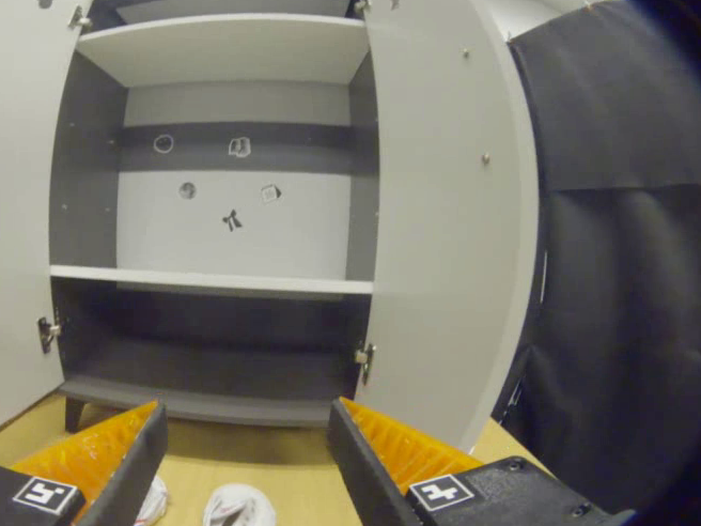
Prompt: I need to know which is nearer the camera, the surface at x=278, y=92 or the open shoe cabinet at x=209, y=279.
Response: The open shoe cabinet at x=209, y=279 is closer.

